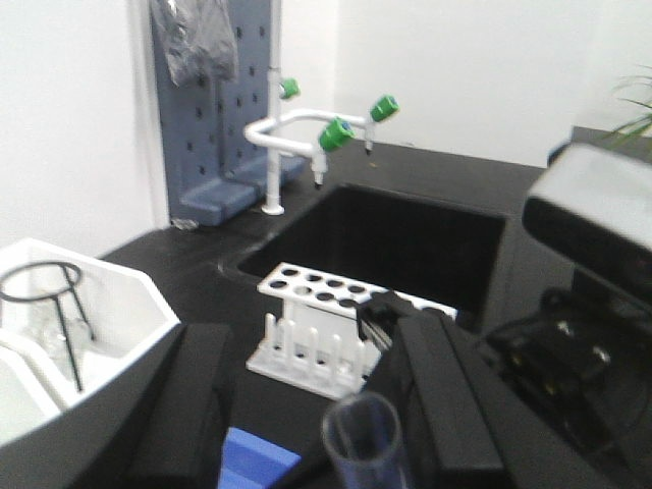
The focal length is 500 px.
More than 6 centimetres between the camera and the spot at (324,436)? yes
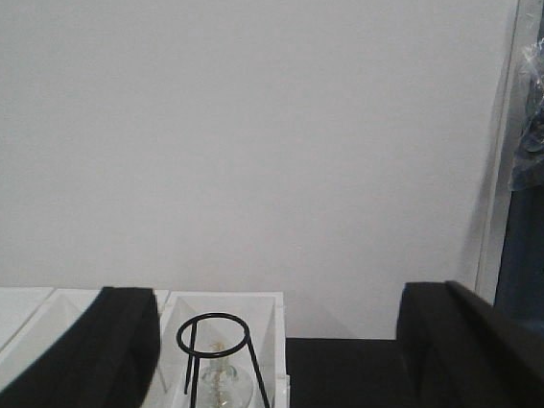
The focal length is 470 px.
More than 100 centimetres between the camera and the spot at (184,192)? no
